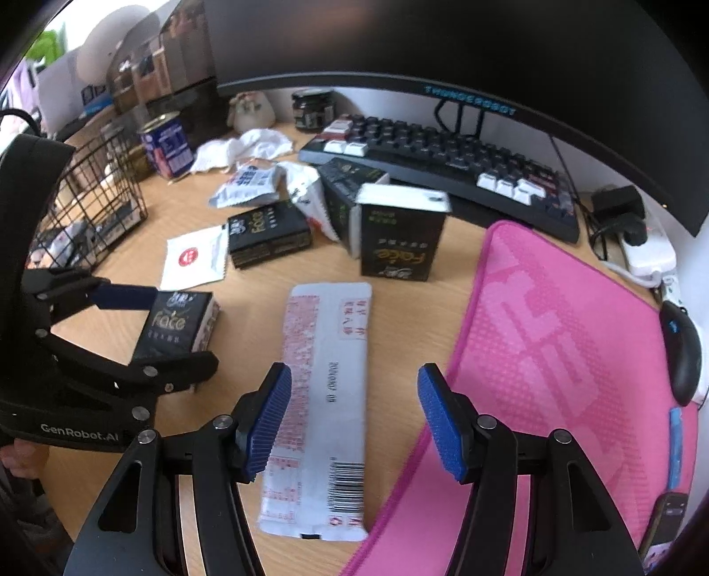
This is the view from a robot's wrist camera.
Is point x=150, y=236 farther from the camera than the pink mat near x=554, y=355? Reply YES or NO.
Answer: YES
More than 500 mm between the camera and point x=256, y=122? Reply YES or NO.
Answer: NO
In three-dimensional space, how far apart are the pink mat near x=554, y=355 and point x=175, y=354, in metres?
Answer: 0.233 m
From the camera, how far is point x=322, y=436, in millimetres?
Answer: 117 mm
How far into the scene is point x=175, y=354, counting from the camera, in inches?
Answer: 5.1 in
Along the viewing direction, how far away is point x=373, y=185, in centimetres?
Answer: 14.2 cm
